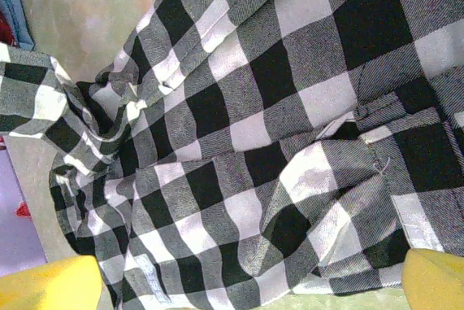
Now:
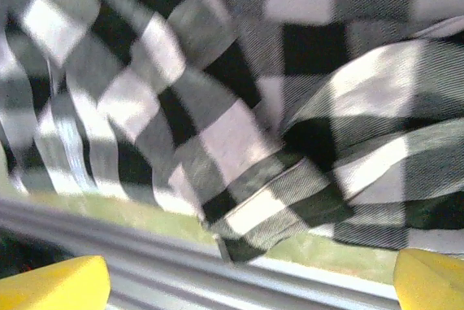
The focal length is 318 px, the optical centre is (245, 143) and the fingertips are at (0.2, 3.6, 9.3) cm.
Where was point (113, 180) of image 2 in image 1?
[180, 291]
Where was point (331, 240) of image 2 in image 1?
[335, 295]
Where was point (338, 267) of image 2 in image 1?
out of view
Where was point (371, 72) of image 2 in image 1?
[302, 168]
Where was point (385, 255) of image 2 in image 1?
[383, 296]
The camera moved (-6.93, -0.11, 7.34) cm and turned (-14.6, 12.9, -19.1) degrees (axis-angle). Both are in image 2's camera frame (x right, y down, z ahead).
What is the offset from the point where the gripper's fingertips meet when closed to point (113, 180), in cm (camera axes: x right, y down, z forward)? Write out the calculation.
Same point in image 1: (180, 291)
Lens distortion: small
Corrected for the turn = (180, 291) rotated by (14.6, -12.9, 19.1) degrees = (76, 170)
Parallax in x = 76 - 113 = -37 px
Pixels from centre = 76 - 245 = -169 px
Depth = (focal length * move right - pixels from centre * move ahead) / parallax = (318 * (-6.93) - (-169) * 7.34) / (-37) = (-2203.74 - (-1240.46)) / (-37) = -963.28 / (-37) = 26.0 cm
Right of the camera = (x - centre x) * depth / focal length = (113 - 245) * 26.0 / 318 = -10.8 cm
Down from the camera = (y - centre y) * depth / focal length = (180 - 143) * 26.0 / 318 = 3.0 cm
Offset = (right, down, depth) - fingertips = (-10.8, 3.0, 26.0) - (0.2, 3.6, 9.3) = (-11.0, -0.6, 16.7) cm
Would the fingertips close on that exact spot? no
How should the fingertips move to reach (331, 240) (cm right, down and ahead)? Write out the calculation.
Same point in image 1: (335, 295)
Lens distortion: small
Corrected for the turn = (335, 295) rotated by (14.6, -12.9, 19.1) degrees = (222, 211)
Parallax in x = 222 - 331 = -109 px
Pixels from centre = 222 - 245 = -23 px
Depth = (focal length * move right - pixels from centre * move ahead) / parallax = (318 * (-6.93) - (-23) * 7.34) / (-109) = (-2203.74 - (-168.82)) / (-109) = -2034.92 / (-109) = 18.7 cm
Right of the camera = (x - centre x) * depth / focal length = (331 - 245) * 18.7 / 318 = 5.1 cm
Down from the camera = (y - centre y) * depth / focal length = (240 - 143) * 18.7 / 318 = 5.7 cm
Offset = (right, down, depth) - fingertips = (5.1, 5.7, 18.7) - (0.2, 3.6, 9.3) = (4.9, 2.1, 9.4) cm
Would the fingertips close on that exact spot? no
